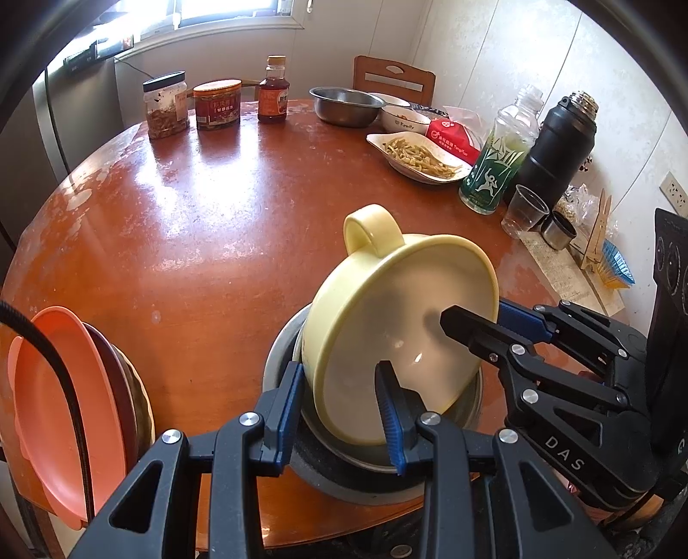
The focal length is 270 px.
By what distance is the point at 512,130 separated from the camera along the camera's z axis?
24.6 centimetres

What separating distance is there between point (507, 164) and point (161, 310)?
0.46 meters

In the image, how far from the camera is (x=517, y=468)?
4.8 cm

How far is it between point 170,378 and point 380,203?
12.12 inches

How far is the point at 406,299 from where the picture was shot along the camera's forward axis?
147 millimetres

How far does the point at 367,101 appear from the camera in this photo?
1.573 ft

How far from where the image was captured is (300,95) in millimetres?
1045

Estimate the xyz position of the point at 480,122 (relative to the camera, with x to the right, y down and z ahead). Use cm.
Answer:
(25.2, -32.1, 34.8)

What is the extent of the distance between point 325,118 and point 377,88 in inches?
30.09

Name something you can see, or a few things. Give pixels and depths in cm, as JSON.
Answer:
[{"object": "steel bowl", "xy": [346, 105], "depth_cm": 41.3}, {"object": "loop handle", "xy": [388, 231], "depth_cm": 9.6}]

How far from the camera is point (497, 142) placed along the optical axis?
0.27 meters

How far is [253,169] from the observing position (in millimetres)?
330

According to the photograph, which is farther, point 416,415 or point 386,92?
point 386,92

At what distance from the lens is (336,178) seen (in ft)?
1.13

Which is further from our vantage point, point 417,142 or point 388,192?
point 417,142

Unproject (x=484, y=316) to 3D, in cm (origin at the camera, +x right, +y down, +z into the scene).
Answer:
(8.4, 1.0, 13.9)

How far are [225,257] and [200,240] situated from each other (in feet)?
0.14

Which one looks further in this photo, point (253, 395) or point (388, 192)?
point (388, 192)
